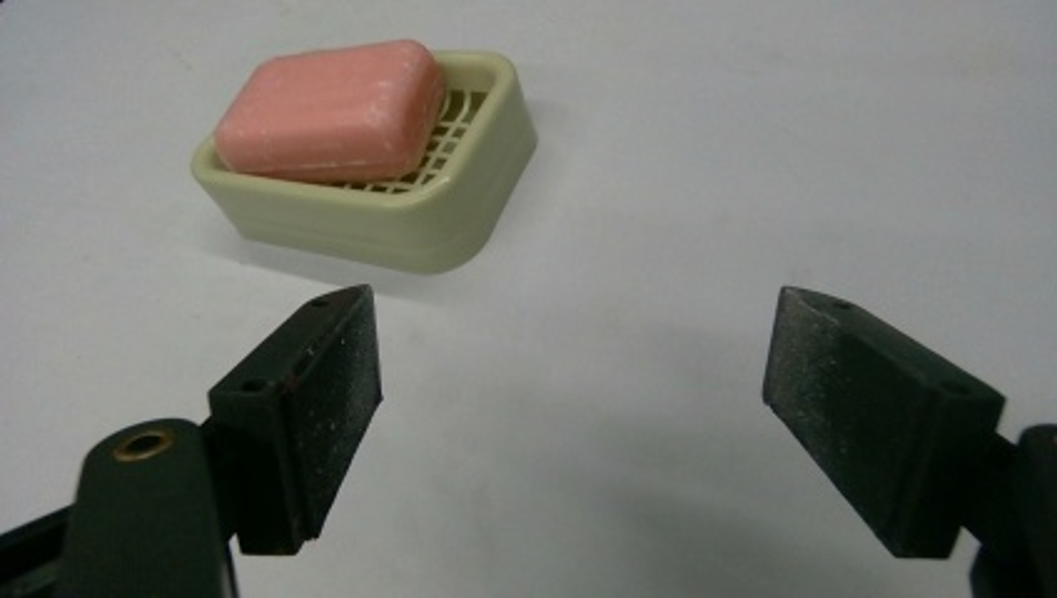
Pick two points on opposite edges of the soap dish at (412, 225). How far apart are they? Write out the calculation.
True size ≈ 12.7 cm
Edges: (243, 236), (532, 127)
Apparent size = √((532 - 243)² + (236 - 127)²) = 309 px
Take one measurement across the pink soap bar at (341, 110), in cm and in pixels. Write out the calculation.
True size ≈ 7.9 cm
Edges: (228, 110), (437, 110)
Apparent size = 437 - 228 = 209 px
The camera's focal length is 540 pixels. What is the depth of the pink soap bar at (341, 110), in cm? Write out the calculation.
Depth = focal length · true size / apparent size = 540 · 7.9 / 209 = 20.4 cm
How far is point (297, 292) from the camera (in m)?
0.204
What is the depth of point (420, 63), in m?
0.198
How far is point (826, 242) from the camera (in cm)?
16.8
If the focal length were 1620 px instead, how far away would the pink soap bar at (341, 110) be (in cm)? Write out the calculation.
Depth = focal length · true size / apparent size = 1620 · 7.9 / 209 = 61.2 cm
